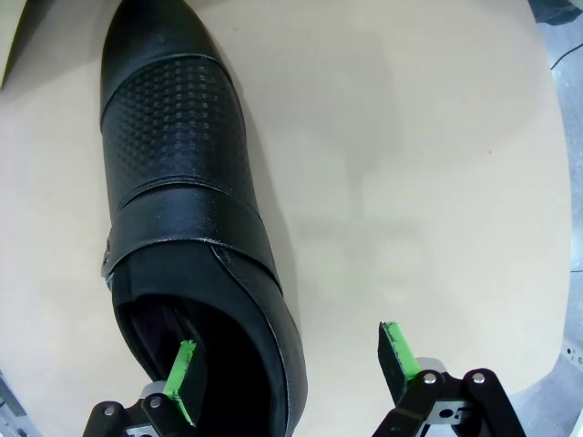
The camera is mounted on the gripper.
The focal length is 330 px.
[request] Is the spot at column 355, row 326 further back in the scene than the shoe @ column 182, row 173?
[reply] yep
